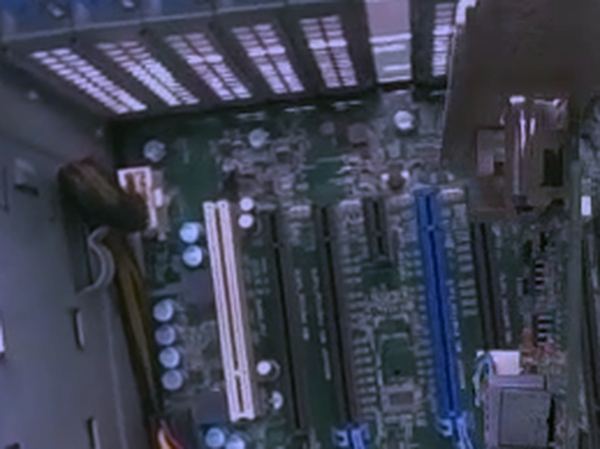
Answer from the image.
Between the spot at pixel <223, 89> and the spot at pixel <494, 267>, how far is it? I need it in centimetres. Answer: 12.4 centimetres.
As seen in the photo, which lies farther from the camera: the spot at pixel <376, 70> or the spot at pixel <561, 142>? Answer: The spot at pixel <376, 70>.
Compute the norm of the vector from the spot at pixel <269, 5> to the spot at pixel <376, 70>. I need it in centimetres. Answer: 8.4 centimetres.
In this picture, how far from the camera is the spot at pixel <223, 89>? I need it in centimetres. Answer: 35.7 centimetres.
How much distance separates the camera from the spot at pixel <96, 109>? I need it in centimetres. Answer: 36.4 centimetres.
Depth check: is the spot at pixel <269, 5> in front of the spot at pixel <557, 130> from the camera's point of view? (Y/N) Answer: N.
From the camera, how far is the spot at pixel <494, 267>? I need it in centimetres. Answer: 36.1 centimetres.
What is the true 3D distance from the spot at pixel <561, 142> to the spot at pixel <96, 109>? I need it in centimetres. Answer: 27.0 centimetres.
